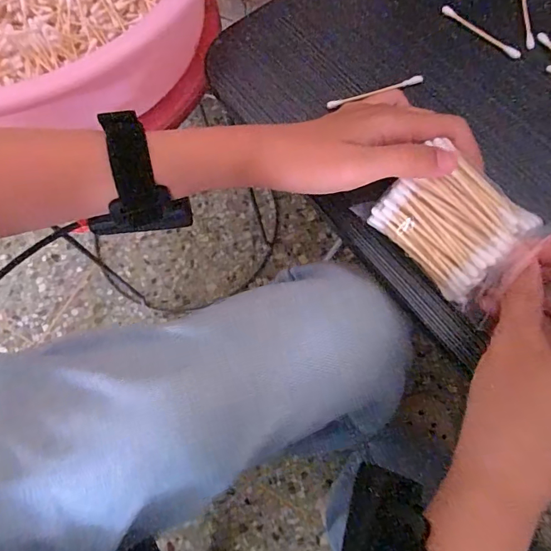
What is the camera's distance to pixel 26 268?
0.834m

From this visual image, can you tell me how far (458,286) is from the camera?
0.807 feet

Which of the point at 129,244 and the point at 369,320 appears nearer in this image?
the point at 369,320

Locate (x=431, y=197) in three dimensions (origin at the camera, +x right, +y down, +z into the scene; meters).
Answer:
(0.087, -0.043, 0.244)

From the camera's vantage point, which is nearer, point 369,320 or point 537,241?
point 537,241

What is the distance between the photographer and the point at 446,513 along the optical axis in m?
0.184

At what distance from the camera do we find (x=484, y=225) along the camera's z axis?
236mm

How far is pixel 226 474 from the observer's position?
273mm

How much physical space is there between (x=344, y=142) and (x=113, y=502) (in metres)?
0.260

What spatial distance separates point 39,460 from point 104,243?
616 mm

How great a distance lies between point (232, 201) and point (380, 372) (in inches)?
25.10

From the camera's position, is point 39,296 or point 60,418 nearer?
point 60,418

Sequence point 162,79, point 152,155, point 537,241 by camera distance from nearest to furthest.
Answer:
1. point 537,241
2. point 152,155
3. point 162,79

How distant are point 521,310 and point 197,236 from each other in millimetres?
679

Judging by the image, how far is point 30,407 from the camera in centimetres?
29.7

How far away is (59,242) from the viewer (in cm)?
84.9

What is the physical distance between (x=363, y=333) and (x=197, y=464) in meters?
0.130

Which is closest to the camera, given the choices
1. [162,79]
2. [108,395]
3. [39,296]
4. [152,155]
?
[152,155]

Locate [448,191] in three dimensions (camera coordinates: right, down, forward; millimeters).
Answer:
(95, -47, 241)

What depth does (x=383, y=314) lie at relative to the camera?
0.282 meters

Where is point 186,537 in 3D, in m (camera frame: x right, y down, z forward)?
(-0.131, 0.387, 0.660)

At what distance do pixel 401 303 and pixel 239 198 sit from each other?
622 mm

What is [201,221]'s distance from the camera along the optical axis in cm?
84.3
